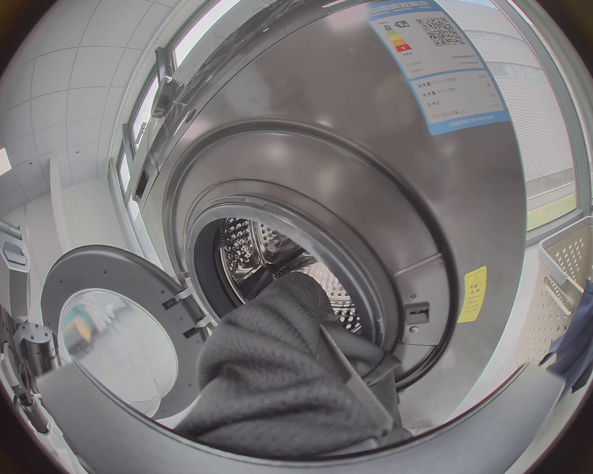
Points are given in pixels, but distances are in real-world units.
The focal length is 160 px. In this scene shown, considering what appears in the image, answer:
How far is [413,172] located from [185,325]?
428 mm

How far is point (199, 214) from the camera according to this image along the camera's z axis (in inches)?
7.56

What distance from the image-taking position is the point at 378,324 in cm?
13.5

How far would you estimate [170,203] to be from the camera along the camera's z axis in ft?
0.735

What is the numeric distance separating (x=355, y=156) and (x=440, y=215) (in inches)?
2.59

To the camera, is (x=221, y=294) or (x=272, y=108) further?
(x=221, y=294)

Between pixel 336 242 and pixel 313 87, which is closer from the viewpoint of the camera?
pixel 313 87

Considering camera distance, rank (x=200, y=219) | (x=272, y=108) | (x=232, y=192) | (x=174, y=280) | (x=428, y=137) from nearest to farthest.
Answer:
(x=428, y=137), (x=272, y=108), (x=232, y=192), (x=200, y=219), (x=174, y=280)

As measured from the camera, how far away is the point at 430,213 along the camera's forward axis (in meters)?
0.086

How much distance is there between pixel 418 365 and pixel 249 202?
0.263 meters

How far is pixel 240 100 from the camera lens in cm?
10.5

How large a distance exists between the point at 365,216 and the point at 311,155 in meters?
0.060

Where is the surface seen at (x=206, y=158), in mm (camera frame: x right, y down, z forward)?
(-100, -86, 158)

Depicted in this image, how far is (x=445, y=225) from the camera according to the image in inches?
3.22

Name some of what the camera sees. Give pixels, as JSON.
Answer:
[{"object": "wall", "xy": [90, 213]}]

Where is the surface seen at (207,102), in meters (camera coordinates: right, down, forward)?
(-0.086, -0.129, 0.118)

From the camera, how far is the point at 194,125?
13.5 cm

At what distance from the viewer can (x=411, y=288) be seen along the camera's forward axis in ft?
0.376
